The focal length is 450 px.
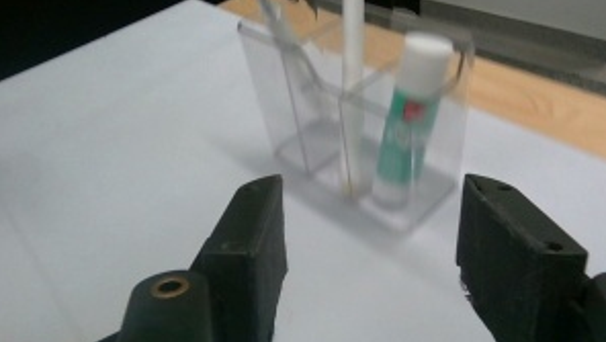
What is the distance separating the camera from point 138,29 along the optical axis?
0.545 m

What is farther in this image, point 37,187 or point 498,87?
point 498,87

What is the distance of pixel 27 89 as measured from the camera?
1.558ft

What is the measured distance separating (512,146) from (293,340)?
0.198m

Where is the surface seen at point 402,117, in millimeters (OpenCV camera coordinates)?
(46, -25, 205)

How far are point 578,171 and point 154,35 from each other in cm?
45.5

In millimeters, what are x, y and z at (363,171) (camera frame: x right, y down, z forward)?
(35, 0, 253)

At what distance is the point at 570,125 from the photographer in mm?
335

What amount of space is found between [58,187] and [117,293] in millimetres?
127

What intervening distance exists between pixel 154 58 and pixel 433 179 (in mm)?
350

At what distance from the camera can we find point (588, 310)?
64 mm

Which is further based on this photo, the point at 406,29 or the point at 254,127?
the point at 254,127

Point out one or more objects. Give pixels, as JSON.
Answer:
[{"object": "clear plastic compartmented holder", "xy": [433, 203]}]

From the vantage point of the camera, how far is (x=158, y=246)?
286 millimetres

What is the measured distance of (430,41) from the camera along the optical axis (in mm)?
225

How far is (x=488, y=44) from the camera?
5.290ft

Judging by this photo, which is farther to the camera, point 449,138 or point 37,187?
point 37,187

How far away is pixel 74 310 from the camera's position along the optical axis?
26.1 cm
